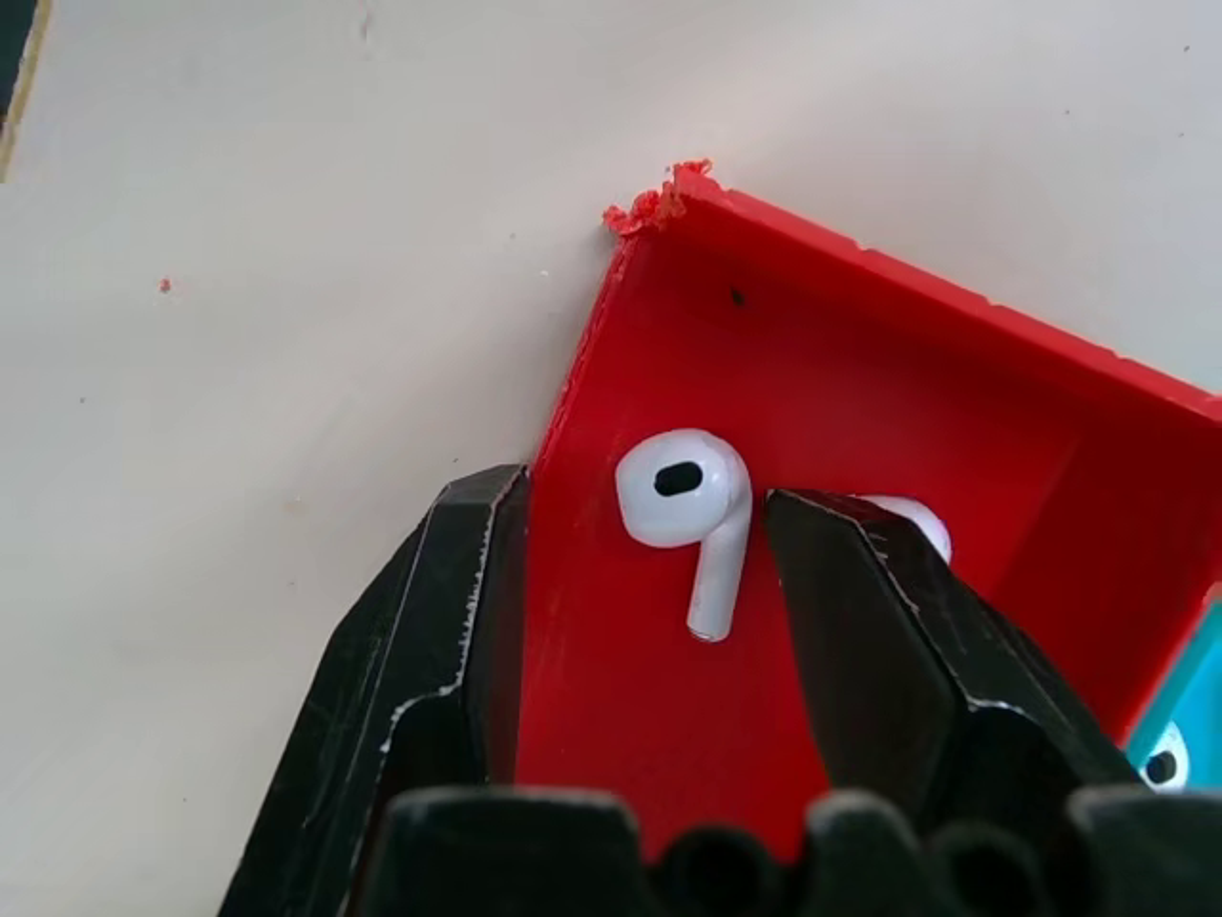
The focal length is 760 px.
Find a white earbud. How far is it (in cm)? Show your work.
Position in the image: (680, 486)
Edges: (650, 439), (738, 580)
Size in pixels = √((738 − 650)² + (580 − 439)²) = 166 px
Actual size ≈ 2.4 cm
Distance = focal length × actual size ÷ size in pixels = 760 × 2.4 ÷ 166 = 11.0 cm
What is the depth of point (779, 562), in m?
0.096
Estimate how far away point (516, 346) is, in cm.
10.9
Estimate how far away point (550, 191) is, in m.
0.105
